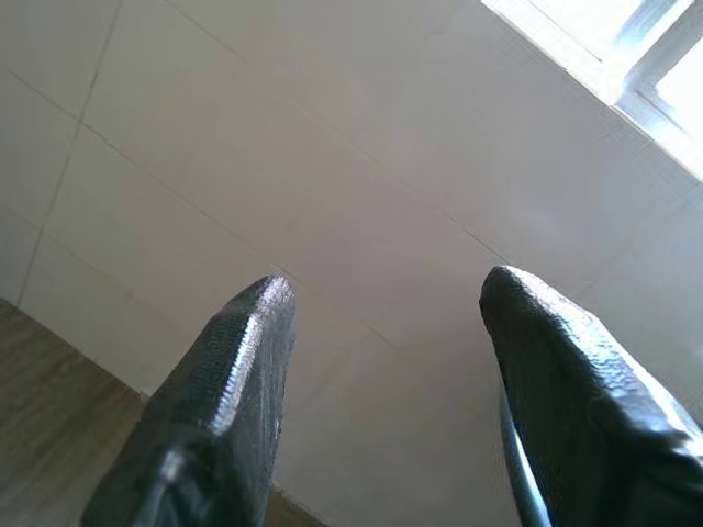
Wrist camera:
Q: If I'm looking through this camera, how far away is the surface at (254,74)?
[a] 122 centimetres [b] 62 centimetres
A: b
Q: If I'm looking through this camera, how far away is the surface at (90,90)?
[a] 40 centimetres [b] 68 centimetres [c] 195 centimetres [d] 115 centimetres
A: b
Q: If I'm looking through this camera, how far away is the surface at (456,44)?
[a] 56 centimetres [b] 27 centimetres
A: a
